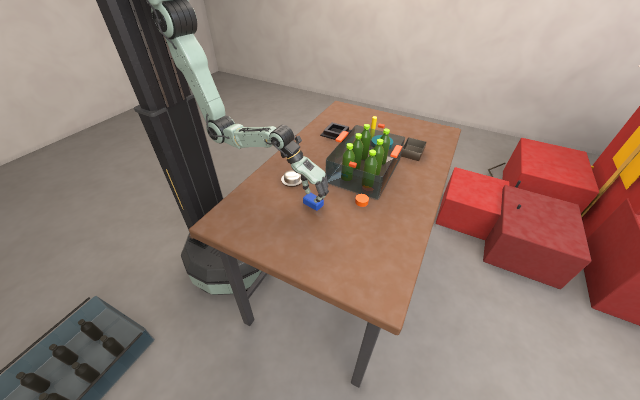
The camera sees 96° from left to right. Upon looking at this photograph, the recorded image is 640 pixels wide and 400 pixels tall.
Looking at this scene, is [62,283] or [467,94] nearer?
[62,283]

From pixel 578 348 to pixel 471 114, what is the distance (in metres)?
2.63

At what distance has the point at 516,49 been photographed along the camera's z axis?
290.5 centimetres

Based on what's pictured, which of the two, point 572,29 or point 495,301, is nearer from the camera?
point 495,301

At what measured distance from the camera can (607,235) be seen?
1.89 m

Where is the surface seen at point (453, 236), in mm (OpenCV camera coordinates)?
(1028, 281, 2229)

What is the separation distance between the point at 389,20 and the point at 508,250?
2754 millimetres

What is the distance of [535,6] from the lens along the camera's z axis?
104.70 inches

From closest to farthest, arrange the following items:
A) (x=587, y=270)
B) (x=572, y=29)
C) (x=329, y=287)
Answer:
(x=329, y=287), (x=587, y=270), (x=572, y=29)

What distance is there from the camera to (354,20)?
342.4 centimetres

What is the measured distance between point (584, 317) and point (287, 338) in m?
1.80

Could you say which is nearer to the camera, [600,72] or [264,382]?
[264,382]

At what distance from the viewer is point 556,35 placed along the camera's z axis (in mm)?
2711

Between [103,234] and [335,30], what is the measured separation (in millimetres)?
3299

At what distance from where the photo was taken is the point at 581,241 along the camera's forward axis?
5.889ft

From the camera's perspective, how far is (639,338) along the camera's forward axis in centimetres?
167.8

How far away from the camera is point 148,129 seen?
4.197 feet

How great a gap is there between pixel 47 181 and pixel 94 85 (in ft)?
4.30

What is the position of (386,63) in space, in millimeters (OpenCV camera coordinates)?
(815, -1673, 3548)

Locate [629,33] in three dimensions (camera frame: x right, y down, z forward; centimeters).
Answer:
(266.7, -143.5, 249.6)

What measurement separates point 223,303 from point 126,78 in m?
3.31

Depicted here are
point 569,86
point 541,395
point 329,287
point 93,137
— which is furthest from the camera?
point 93,137

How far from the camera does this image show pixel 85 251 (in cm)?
206.6
